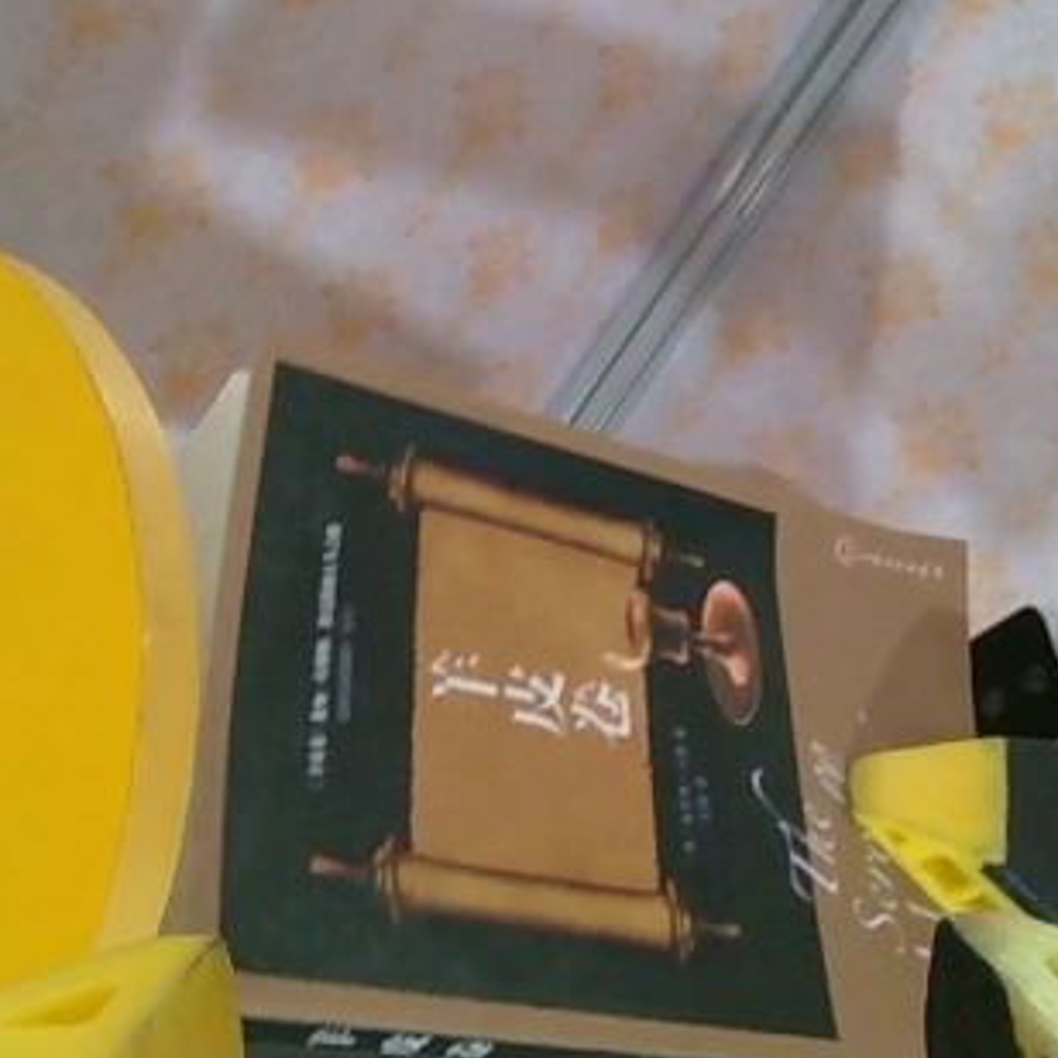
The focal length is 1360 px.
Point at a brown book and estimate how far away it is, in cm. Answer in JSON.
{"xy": [554, 681], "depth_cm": 28.3}
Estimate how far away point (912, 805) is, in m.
0.320
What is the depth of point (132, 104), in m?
0.556
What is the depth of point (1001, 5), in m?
0.808
